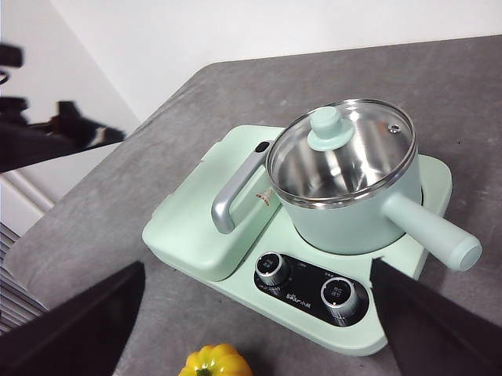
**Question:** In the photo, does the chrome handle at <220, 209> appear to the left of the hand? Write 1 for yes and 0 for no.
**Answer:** 1

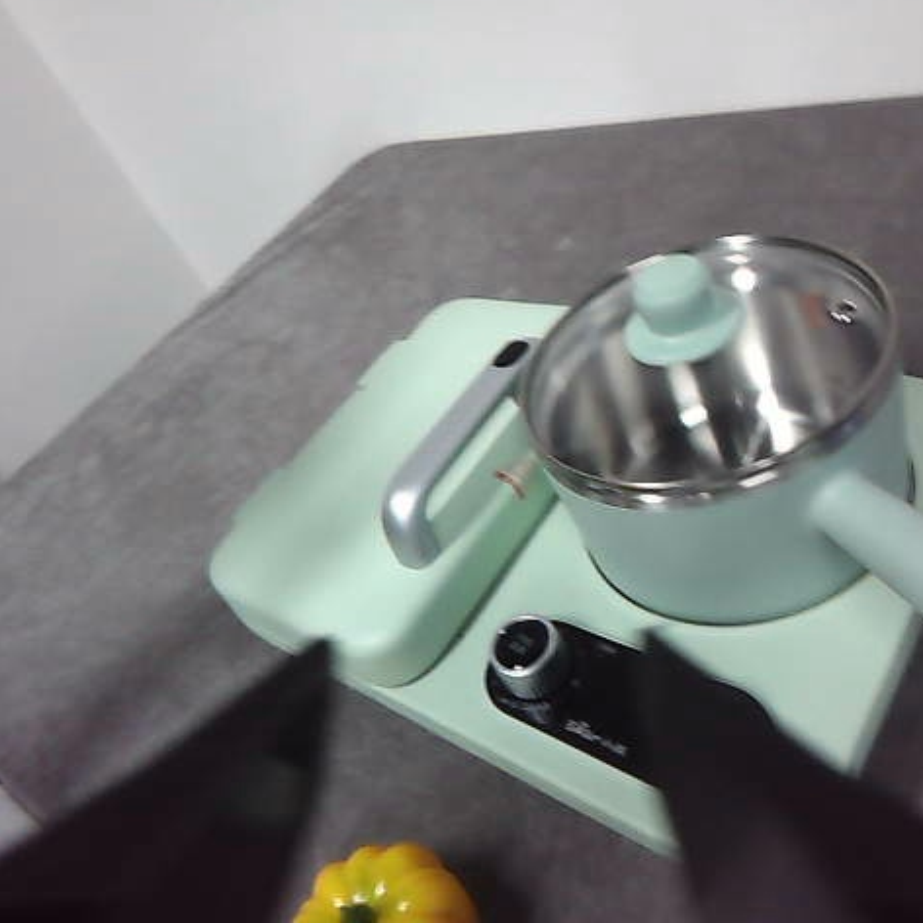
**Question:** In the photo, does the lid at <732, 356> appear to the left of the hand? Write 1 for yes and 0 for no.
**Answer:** 0

